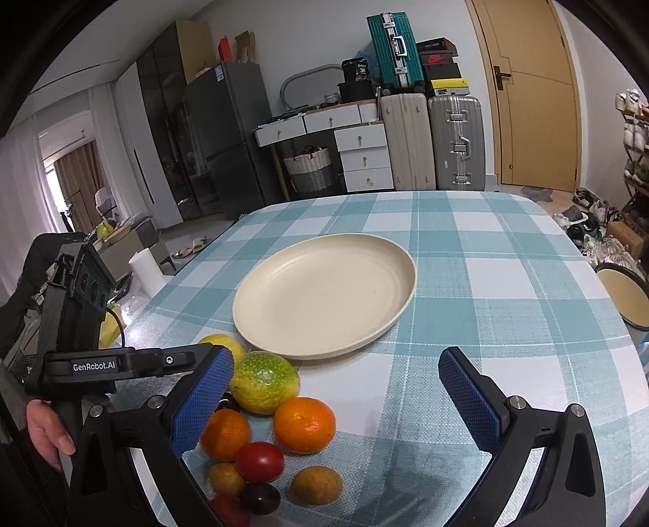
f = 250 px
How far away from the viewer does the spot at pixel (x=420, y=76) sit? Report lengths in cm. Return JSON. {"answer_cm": 113.0}
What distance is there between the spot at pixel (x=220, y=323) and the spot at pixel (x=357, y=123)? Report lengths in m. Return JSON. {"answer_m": 1.634}
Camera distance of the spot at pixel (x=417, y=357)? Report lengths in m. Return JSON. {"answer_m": 0.191}
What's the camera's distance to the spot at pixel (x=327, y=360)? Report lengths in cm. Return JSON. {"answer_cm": 20.8}
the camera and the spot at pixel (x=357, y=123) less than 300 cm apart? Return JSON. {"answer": true}
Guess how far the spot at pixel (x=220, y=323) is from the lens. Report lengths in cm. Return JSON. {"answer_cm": 28.1}
